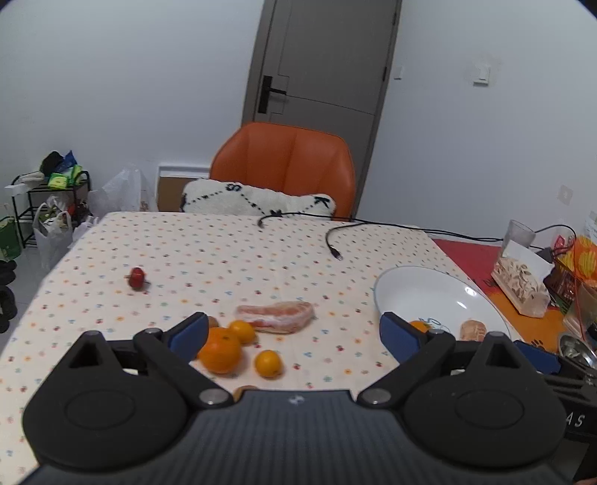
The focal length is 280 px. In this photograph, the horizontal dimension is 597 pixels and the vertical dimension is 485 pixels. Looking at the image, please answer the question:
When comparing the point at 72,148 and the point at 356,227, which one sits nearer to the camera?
the point at 356,227

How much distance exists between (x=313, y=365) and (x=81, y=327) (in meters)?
0.25

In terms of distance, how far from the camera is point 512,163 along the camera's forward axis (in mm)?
755

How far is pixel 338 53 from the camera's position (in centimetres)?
138.3

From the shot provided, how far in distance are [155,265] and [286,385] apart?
0.24m

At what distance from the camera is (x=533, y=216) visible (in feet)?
2.24

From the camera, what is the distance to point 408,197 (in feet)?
4.57

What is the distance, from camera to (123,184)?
1.28 metres

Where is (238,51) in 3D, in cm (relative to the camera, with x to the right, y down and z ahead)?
(-33.3, -114.3, 127.9)

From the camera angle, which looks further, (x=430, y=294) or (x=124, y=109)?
(x=124, y=109)

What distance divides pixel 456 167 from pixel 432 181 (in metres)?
0.17

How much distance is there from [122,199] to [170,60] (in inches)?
33.53

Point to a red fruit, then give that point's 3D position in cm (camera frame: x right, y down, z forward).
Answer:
(136, 278), at (-18.8, 3.4, 28.9)

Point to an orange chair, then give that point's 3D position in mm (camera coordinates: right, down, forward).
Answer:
(286, 164), at (-33, -285, 906)

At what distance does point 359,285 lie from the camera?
1.285 feet

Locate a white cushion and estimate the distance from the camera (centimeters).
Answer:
[258,202], 81.4 centimeters

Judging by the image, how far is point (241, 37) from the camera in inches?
48.61

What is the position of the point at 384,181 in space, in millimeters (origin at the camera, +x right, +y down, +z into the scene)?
(546, -421, 1628)

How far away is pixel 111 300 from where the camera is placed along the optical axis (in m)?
0.27

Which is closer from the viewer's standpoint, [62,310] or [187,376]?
[187,376]

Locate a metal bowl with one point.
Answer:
(577, 351)
